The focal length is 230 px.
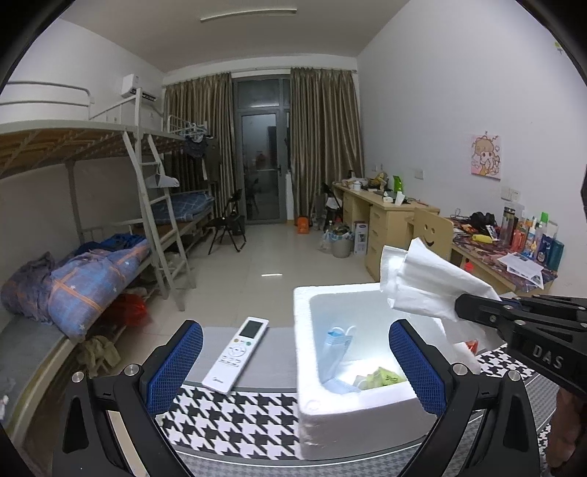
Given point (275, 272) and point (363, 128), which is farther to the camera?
point (363, 128)

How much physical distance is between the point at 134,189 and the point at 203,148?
1136 mm

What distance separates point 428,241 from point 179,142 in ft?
9.162

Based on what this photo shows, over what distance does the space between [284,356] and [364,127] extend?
3738mm

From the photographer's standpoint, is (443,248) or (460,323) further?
(443,248)

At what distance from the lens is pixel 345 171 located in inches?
137.74

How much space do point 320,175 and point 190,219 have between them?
2107 millimetres

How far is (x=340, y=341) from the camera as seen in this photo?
10.90 inches

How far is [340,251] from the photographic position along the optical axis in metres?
2.528

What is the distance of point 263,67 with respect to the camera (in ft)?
8.959

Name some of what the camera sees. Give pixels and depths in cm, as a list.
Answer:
- table (235, 407): 27.3 cm

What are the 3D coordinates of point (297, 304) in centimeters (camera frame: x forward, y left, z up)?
(25.8, -0.2, -5.6)

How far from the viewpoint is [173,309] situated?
5.458 feet

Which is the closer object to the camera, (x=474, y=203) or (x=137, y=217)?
(x=474, y=203)

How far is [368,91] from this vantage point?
266.5 centimetres

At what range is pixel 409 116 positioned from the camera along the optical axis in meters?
1.859

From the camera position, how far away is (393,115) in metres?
2.181

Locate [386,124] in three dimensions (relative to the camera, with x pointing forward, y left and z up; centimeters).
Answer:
(240.1, -118.7, 169.2)
